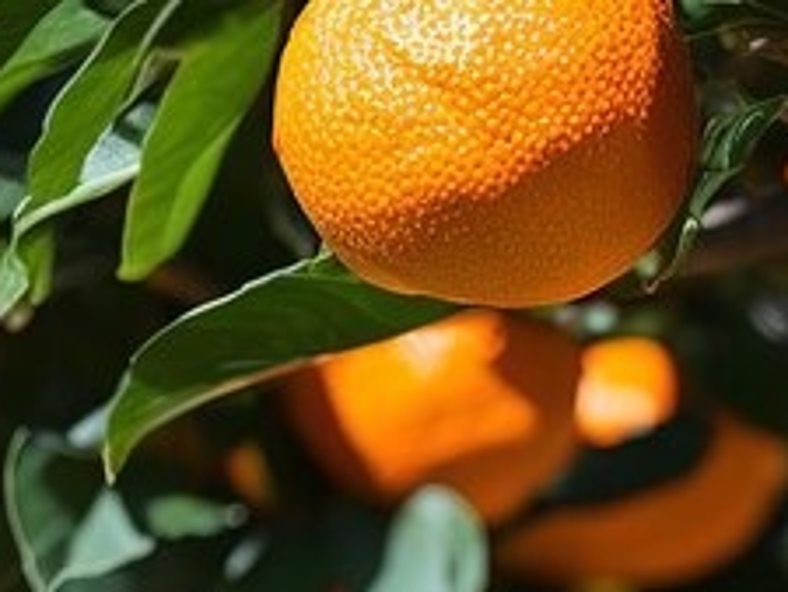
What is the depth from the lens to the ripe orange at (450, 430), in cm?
139.3
